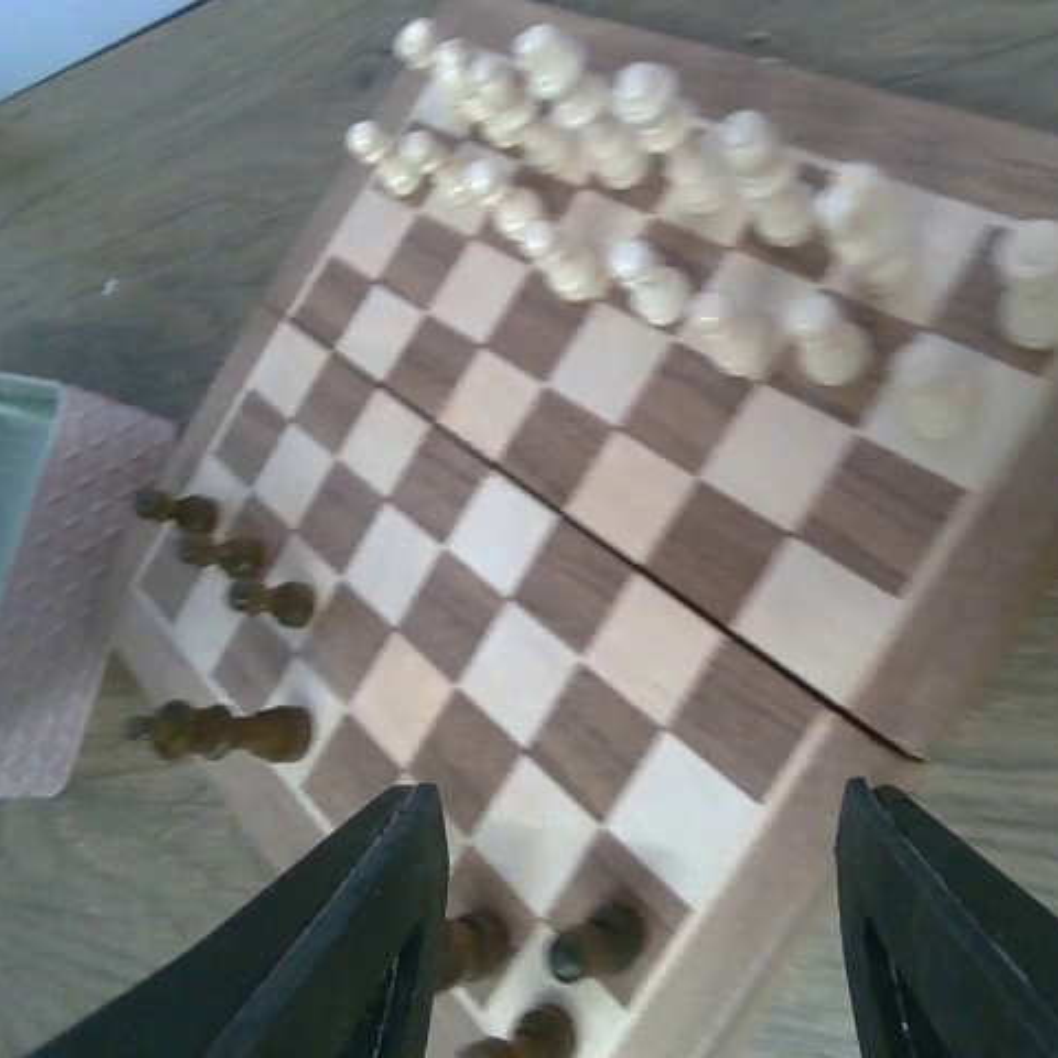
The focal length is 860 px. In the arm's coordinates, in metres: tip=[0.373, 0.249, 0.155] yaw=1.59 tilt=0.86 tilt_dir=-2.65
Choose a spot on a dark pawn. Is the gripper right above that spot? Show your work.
Dark pawn: at (602, 946)
Going straight down, the gripper lands at: (875, 821)
Offset right in the image: about -0.059 m
Offset up in the image: about -0.028 m
Image right, in the arm's axes = (cos(yaw), sin(yaw)) = (cos(1.59), sin(1.59)) = (-0.019, 1.000)
Image up, in the arm's axes = (-sin(yaw), cos(yaw)) = (-1.000, -0.019)
Move = offset right * image right + offset up * image up = -0.059 * (-0.019, 1.000) + (-0.028) * (-1.000, -0.019) = (0.029, -0.058) m
Goal = tip + move = (0.373, 0.249) + (0.029, -0.058) = (0.402, 0.191) m
Length of the move = sqrt(0.029^2 + (-0.058)^2) = 0.065 m
Lined up (within 0.02 m)? 0.065 >= 0.02, so no
